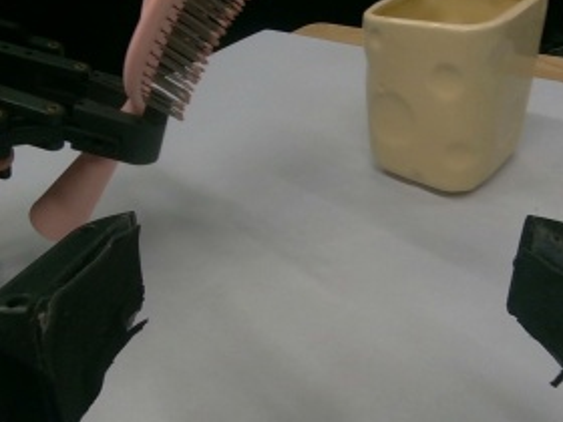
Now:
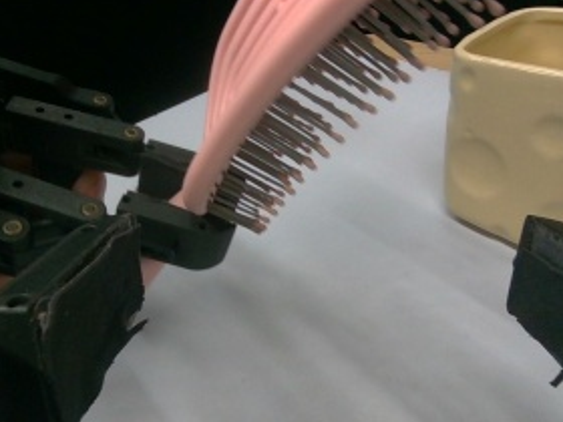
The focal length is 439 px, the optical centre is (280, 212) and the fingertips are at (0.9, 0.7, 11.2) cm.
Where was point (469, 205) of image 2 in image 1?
[391, 157]
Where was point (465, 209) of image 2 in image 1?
[389, 161]
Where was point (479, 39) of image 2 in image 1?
[387, 5]
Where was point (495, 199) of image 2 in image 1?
[410, 147]
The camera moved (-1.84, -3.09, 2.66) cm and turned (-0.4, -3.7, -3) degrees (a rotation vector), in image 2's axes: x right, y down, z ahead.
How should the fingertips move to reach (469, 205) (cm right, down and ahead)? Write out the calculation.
Same point in image 1: (391, 157)
Lens distortion: small
Corrected for the turn = (391, 157) rotated by (0.4, 3.7, 3) degrees = (425, 160)
Disparity in y = 160 - 205 = -45 px
Pixels from centre = 160 - 212 = -52 px
Depth = (focal length * move down - pixels from centre * move ahead) / disparity = (439 * (-3.09) - (-52) * 2.66) / (-45) = (-1356.51 - (-138.32)) / (-45) = -1218.19 / (-45) = 27.1 cm
Right of the camera = (x - centre x) * depth / focal length = (469 - 280) * 27.1 / 439 = 11.7 cm
Down from the camera = (y - centre y) * depth / focal length = (205 - 212) * 27.1 / 439 = -0.4 cm
From the fingertips = (right, down, depth) - fingertips = (11.7, -0.4, 27.1) - (0.9, 0.7, 11.2) = (10.8, -1.1, 15.9) cm
Between the fingers? no
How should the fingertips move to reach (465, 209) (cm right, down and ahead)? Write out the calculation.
Same point in image 1: (389, 161)
Lens distortion: small
Corrected for the turn = (389, 161) rotated by (0.4, 3.7, 3) degrees = (422, 164)
Disparity in y = 164 - 209 = -45 px
Pixels from centre = 164 - 212 = -48 px
Depth = (focal length * move down - pixels from centre * move ahead) / disparity = (439 * (-3.09) - (-48) * 2.66) / (-45) = (-1356.51 - (-127.68)) / (-45) = -1228.83 / (-45) = 27.3 cm
Right of the camera = (x - centre x) * depth / focal length = (465 - 280) * 27.3 / 439 = 11.5 cm
Down from the camera = (y - centre y) * depth / focal length = (209 - 212) * 27.3 / 439 = -0.2 cm
From the fingertips = (right, down, depth) - fingertips = (11.5, -0.2, 27.3) - (0.9, 0.7, 11.2) = (10.6, -0.9, 16.1) cm
Between the fingers? no
